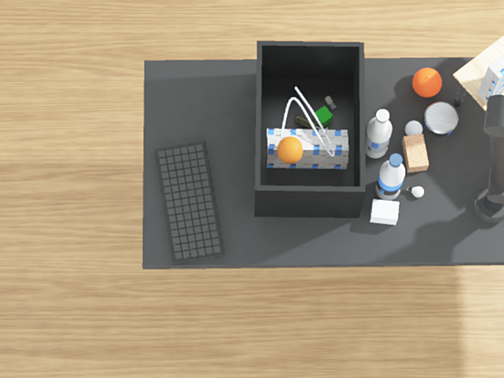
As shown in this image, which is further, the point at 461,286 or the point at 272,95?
the point at 461,286

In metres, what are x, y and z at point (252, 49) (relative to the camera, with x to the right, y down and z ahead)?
(0.001, -0.431, 4.882)

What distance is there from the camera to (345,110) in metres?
4.011

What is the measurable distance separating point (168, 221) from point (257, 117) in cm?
36.1

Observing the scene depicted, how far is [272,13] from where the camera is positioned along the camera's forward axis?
4.918m

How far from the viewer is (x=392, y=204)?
12.759ft

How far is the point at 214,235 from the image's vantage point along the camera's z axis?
389.7 centimetres

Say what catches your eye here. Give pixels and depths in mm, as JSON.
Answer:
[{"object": "cube", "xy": [324, 116], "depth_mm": 3970}, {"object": "bottle", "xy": [390, 178], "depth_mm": 3796}]

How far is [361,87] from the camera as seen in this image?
12.462 feet

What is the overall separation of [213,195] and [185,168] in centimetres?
10.1

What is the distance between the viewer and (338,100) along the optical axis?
4019mm

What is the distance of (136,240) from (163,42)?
63.9 cm

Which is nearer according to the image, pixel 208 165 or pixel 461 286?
pixel 208 165

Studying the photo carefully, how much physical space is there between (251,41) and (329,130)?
1081mm

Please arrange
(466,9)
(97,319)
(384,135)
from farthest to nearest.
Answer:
(466,9), (97,319), (384,135)

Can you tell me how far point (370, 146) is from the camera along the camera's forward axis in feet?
12.816

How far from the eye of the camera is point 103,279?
4.662 m

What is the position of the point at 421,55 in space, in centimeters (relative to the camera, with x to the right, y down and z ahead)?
(52.3, -41.1, 487.8)
